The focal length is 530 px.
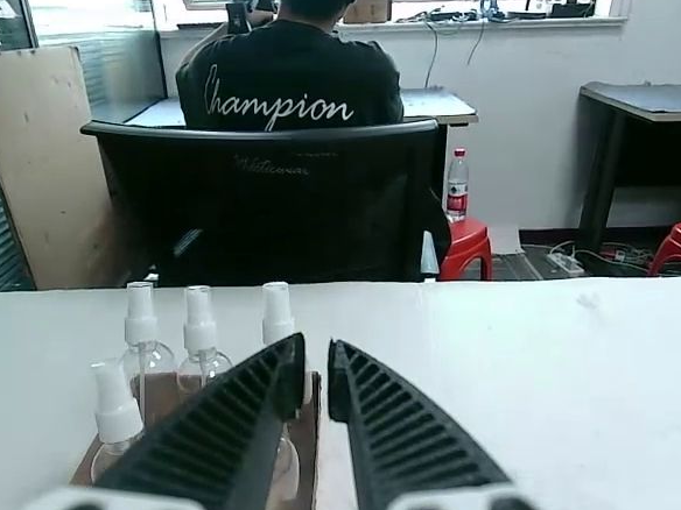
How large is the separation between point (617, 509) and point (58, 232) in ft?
4.208

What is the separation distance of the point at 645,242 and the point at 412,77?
1.195 meters

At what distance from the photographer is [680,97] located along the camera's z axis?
1894 mm

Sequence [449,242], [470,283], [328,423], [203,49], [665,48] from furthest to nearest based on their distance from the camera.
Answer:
[665,48] → [449,242] → [203,49] → [470,283] → [328,423]

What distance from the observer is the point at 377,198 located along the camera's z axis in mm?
744

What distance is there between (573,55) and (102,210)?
1.817 metres

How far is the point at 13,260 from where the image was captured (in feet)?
3.828

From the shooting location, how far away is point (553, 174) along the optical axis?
2.297 metres

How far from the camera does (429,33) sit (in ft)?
6.830

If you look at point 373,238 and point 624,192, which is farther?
point 624,192

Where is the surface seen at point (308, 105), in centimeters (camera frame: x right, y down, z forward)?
(-5.5, -25.5, 90.2)

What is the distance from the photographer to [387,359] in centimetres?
50.5

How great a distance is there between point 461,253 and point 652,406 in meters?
1.044

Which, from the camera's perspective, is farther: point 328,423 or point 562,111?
point 562,111

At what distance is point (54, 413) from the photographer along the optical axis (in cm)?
46.9

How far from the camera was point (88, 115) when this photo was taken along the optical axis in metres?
1.429

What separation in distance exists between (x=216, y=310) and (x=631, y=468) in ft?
1.374

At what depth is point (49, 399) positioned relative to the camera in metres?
0.485

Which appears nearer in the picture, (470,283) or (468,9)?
(470,283)

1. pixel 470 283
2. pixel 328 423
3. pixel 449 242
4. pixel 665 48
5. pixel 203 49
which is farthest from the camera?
pixel 665 48

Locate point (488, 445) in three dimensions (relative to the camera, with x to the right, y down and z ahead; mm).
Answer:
(112, 145, 409)

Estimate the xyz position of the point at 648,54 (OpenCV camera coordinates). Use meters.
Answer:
(1.192, -0.778, 2.098)

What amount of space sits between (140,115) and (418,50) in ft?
3.572
